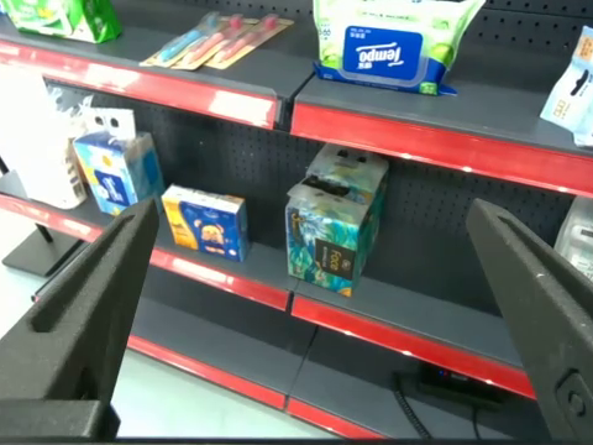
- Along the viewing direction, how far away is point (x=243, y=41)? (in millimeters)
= 617
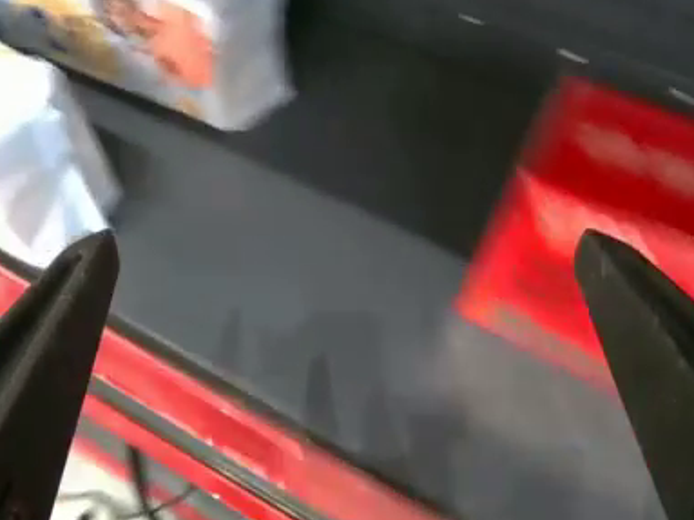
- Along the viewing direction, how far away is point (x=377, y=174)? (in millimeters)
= 390
